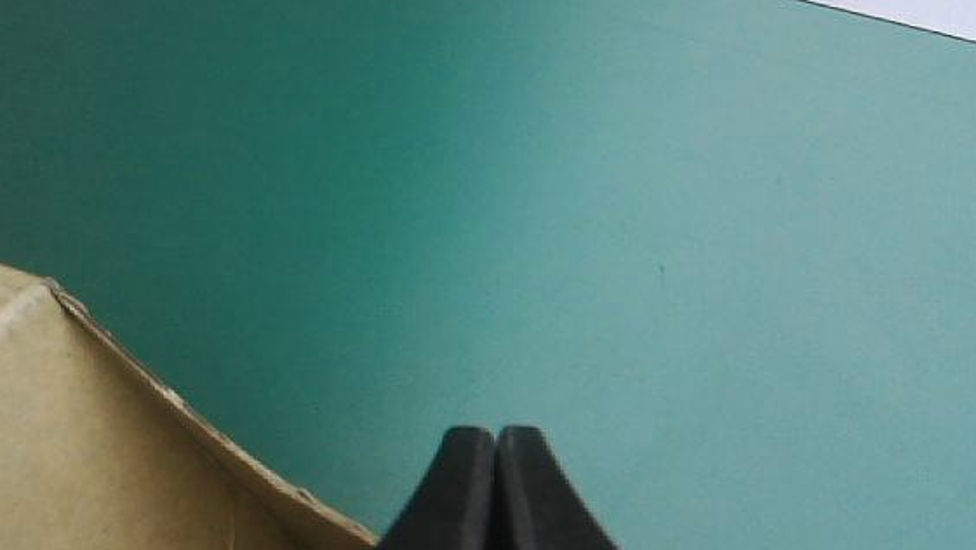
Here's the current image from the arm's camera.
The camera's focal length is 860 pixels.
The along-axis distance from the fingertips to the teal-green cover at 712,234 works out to 34.3 cm.
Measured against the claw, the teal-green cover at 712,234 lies right.
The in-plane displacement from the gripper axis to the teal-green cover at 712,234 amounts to 12.3 cm to the right and 7.9 cm down.
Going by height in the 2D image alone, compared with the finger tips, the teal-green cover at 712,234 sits higher.
